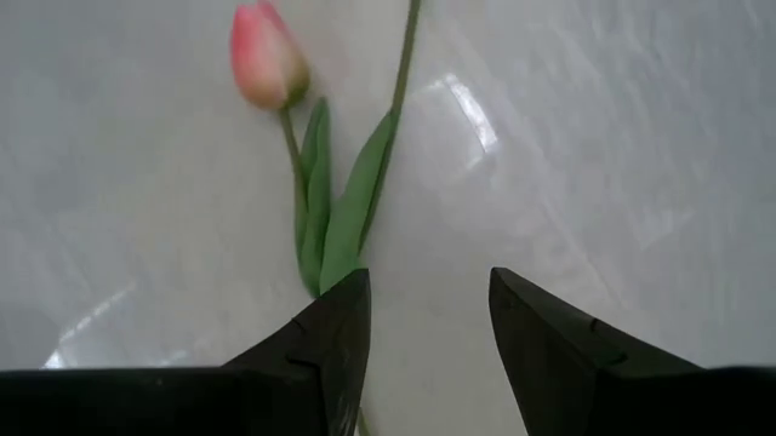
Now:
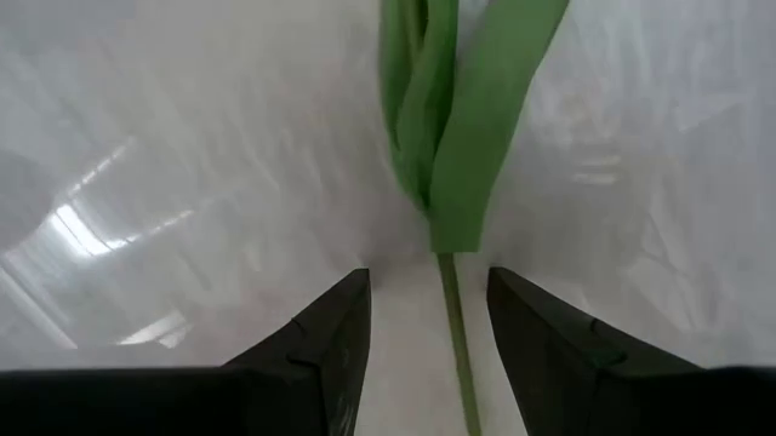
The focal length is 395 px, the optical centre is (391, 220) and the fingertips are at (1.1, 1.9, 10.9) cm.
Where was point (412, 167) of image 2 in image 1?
[308, 277]
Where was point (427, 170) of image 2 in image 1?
[316, 276]
